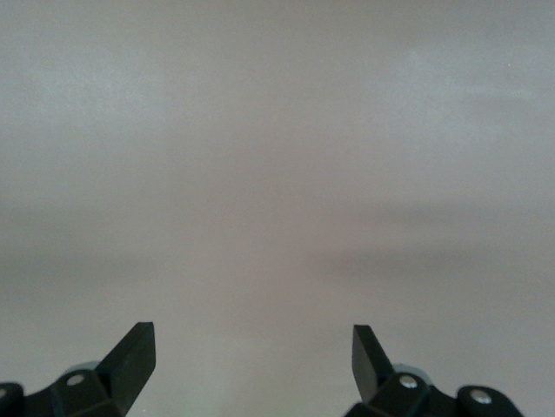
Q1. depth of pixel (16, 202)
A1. About 51.1 cm.

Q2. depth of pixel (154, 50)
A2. About 47.6 cm.

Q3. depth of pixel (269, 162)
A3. About 51.1 cm.

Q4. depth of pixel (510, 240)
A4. About 54.6 cm.

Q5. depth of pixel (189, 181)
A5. About 51.3 cm.

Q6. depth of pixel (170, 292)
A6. About 54.6 cm.

